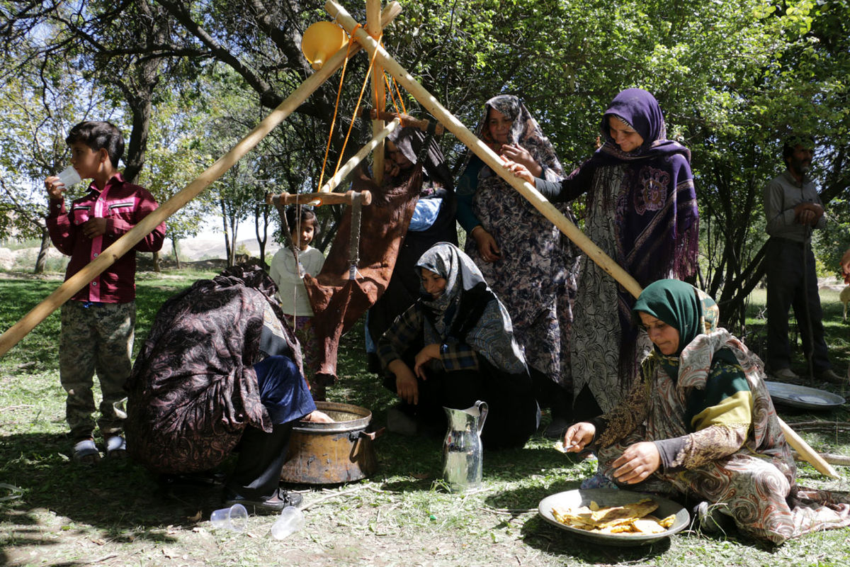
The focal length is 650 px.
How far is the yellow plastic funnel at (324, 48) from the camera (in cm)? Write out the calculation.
Opposite edges: (306, 59), (340, 26)
Physical size ≈ 26.9 cm
Size in pixels = sqrt((340 - 306)^2 + (59 - 26)^2) = 47 px
Distance = focal length * physical size / size in pixels = 650 * 26.9 / 47 = 372.0 cm
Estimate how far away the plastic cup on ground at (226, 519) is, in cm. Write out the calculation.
Opposite edges: (210, 517), (248, 517)
Physical size ≈ 17.6 cm
Size in pixels = 248 - 210 = 38 px
Distance = focal length * physical size / size in pixels = 650 * 17.6 / 38 = 301.1 cm
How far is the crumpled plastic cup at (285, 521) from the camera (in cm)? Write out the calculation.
Opposite edges: (298, 508), (277, 539)
Physical size ≈ 17.2 cm
Size in pixels = sqrt((298 - 277)^2 + (539 - 508)^2) = 37 px
Distance = focal length * physical size / size in pixels = 650 * 17.2 / 37 = 302.2 cm
